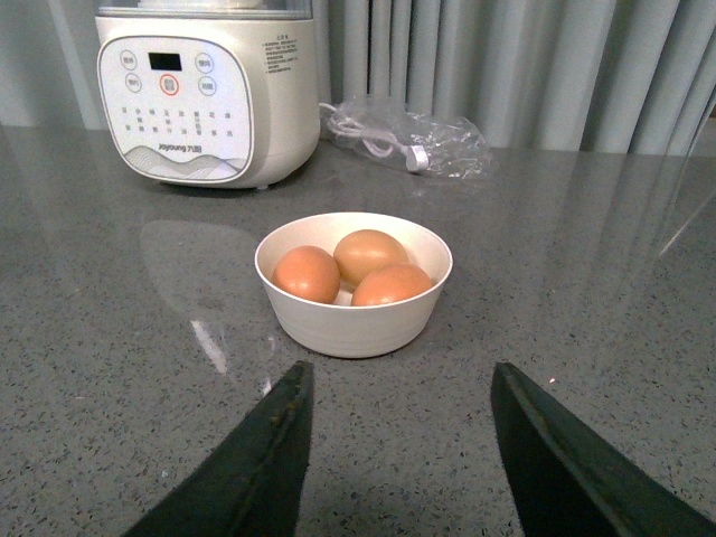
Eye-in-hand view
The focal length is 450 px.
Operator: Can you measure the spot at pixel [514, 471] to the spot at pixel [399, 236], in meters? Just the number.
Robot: 0.235
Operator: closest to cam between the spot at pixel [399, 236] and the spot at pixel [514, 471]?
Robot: spot at pixel [514, 471]
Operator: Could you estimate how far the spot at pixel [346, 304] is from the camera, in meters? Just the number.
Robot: 0.297
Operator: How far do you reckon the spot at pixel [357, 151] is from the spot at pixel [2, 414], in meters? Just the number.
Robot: 0.495
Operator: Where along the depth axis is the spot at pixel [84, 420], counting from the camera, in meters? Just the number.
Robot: 0.217
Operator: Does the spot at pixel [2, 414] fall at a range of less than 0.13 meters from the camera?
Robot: No.
